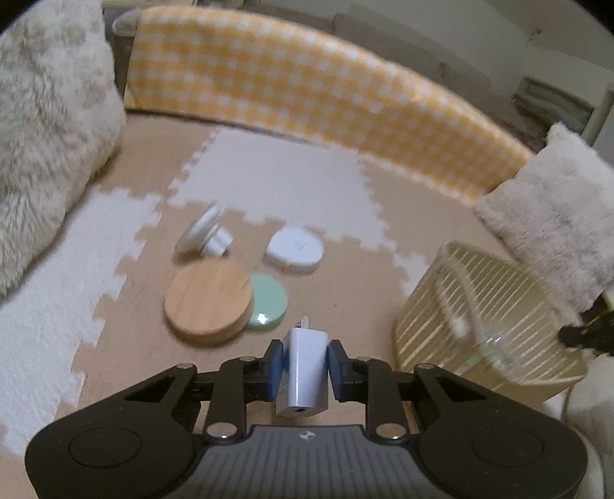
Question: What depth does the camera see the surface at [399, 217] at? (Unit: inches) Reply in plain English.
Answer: In this image, the depth of the surface at [399, 217] is roughly 17.1 inches.

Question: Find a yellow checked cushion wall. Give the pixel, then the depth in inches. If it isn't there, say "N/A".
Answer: [326, 88], 17.2 inches

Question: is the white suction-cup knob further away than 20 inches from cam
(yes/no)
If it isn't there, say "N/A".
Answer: no

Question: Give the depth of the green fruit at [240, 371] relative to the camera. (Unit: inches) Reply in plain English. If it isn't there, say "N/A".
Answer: N/A

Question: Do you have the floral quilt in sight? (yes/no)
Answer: no

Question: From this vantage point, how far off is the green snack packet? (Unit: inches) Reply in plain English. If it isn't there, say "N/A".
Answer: N/A

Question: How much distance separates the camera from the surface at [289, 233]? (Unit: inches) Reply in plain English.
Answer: The distance between the lens and the surface at [289, 233] is 11.5 inches.

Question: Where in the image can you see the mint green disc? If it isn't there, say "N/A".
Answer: [268, 301]

